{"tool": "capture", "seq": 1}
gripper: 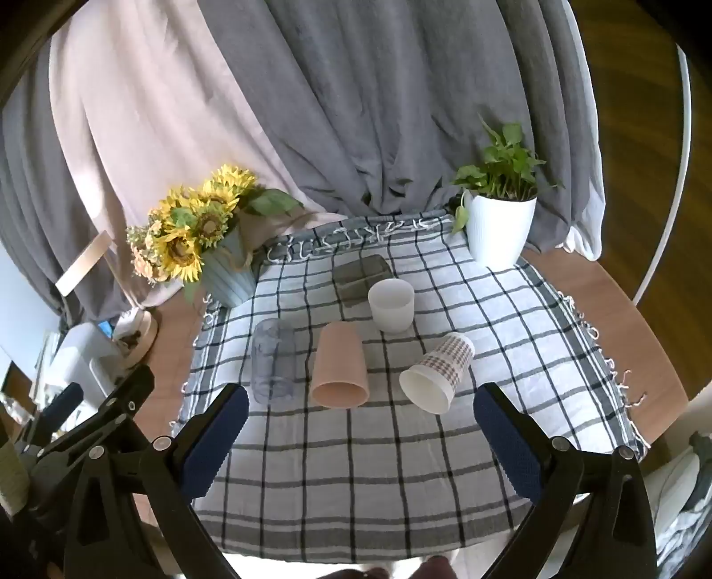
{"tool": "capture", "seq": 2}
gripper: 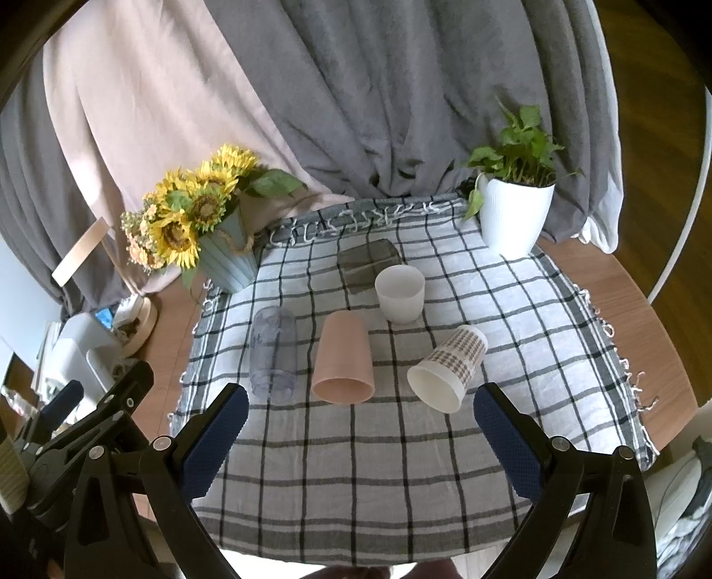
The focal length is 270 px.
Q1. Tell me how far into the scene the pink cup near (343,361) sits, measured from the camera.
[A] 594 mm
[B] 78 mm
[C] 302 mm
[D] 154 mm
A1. C

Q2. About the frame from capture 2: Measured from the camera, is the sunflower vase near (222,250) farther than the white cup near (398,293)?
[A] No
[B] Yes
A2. B

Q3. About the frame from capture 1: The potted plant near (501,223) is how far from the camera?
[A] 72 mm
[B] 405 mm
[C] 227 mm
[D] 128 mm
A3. B

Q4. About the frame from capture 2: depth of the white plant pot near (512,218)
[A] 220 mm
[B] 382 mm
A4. B

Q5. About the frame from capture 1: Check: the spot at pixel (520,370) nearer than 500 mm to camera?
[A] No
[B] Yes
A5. B

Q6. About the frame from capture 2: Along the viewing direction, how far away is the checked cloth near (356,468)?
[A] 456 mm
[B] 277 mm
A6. B

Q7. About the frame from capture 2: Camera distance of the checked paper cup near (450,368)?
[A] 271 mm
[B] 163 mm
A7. A

